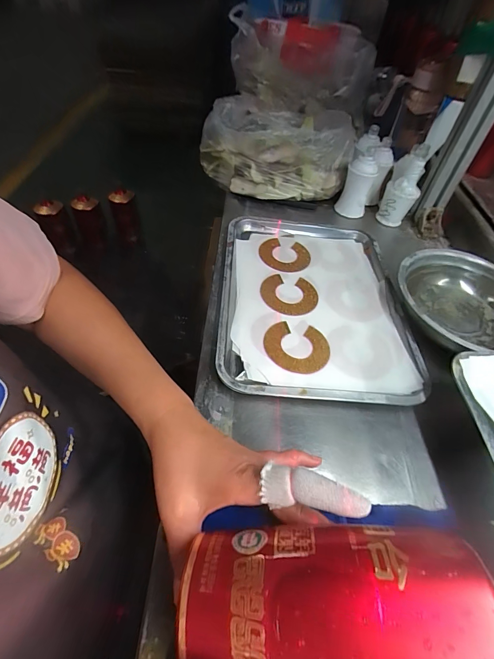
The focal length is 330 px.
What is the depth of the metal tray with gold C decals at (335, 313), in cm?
47.6
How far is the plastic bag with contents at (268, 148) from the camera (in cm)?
61.0
